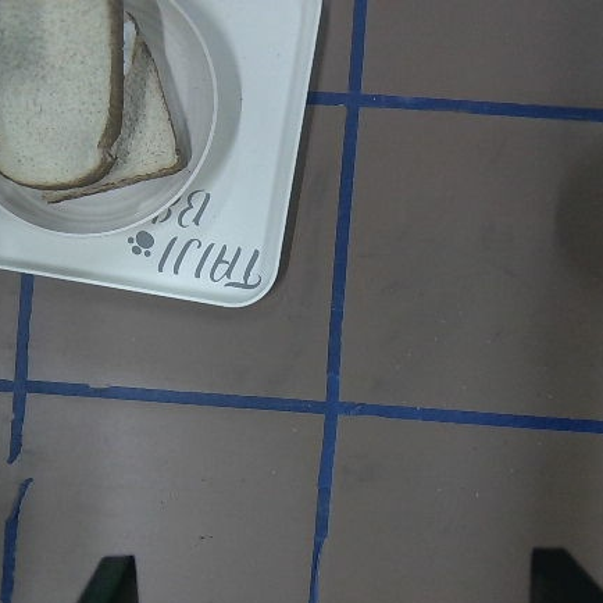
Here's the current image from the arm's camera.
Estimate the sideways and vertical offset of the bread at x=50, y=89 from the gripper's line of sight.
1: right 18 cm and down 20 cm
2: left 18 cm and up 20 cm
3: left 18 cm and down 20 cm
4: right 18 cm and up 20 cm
2
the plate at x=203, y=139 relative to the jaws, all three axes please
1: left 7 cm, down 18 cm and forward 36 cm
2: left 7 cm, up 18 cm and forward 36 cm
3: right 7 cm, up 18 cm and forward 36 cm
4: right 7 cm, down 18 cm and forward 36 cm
2
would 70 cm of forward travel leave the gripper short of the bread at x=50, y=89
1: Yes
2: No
2
